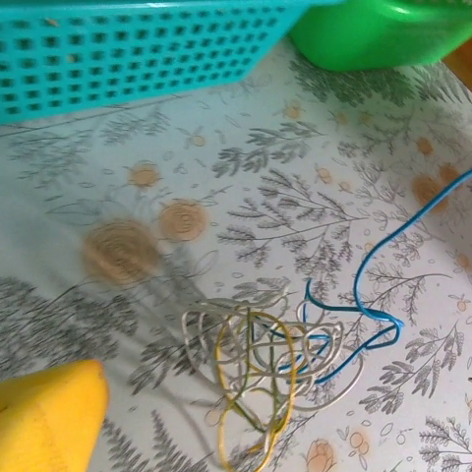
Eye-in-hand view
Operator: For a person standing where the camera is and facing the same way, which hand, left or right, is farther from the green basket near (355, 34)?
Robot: left
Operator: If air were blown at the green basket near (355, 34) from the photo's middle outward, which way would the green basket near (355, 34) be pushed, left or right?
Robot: right
